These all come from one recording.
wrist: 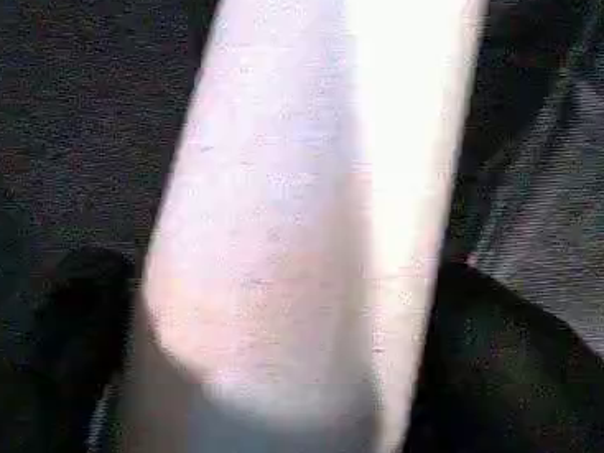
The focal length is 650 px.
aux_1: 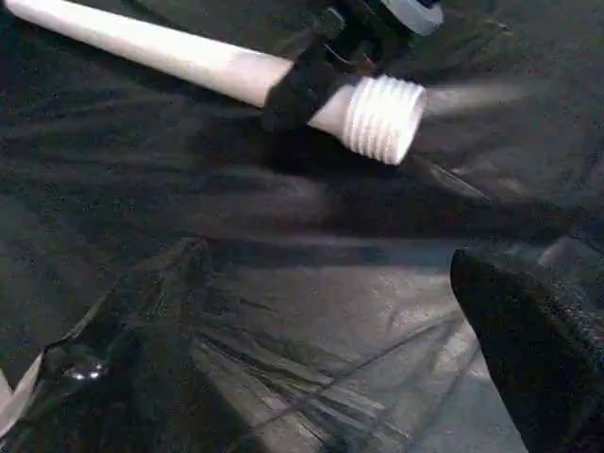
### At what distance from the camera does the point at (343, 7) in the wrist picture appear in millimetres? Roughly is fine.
roughly 89 millimetres

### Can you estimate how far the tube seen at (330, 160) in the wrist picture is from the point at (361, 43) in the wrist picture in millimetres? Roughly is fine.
roughly 17 millimetres

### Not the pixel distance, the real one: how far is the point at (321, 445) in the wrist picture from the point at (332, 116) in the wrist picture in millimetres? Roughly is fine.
roughly 41 millimetres

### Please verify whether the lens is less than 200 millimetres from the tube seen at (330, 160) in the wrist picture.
yes

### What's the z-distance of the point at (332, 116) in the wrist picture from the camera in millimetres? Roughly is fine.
roughly 85 millimetres

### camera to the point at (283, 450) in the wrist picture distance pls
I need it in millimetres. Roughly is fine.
roughly 76 millimetres

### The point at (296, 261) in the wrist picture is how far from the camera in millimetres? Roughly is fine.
roughly 79 millimetres

